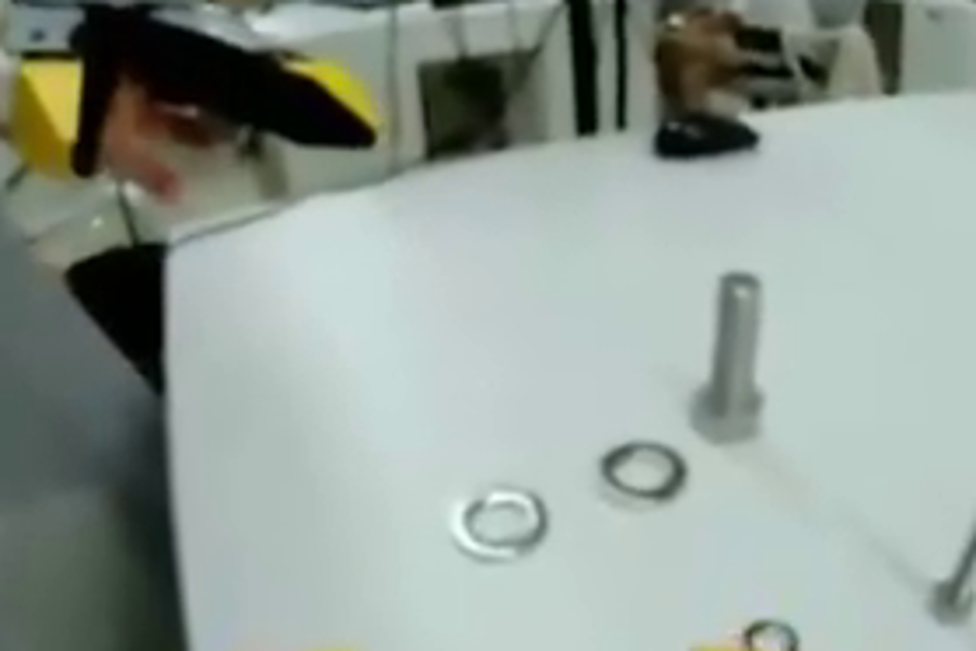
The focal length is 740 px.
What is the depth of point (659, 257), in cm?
45.1
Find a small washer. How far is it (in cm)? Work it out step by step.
Pixel: (494, 526)
Edge pixels: (453, 523), (547, 523)
Size in the image = 547 − 453 = 94 px
Physical size ≈ 3.4 cm
Distance from the camera = focal length × physical size ÷ size in the image = 740 × 3.4 ÷ 94 = 26.8 cm
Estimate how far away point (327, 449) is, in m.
0.311
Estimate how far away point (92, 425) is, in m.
0.302
